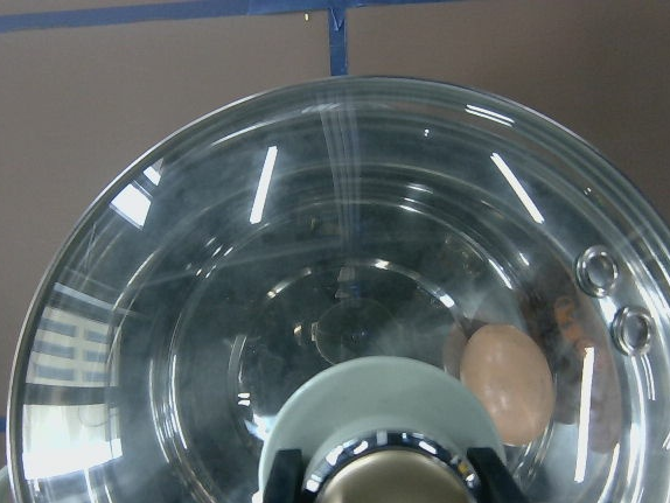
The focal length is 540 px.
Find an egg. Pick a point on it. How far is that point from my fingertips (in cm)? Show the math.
Where the fingertips would meet: at (384, 479), depth ≈ 16.0 cm
Egg: at (506, 370), depth ≈ 24.7 cm
Forward = object depth − fingertip depth = 24.7 − 16.0 = 8.7 cm
Right of the fingertips ≈ 6.2 cm
Down from the fingertips ≈ -1.7 cm
Straight-line distance = √(forward² + right² + down²) = √(8.7² + 6.2² + (-1.7)²) = 10.8 cm
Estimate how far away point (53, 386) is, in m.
0.19
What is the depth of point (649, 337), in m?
0.20
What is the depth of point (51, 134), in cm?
31.4
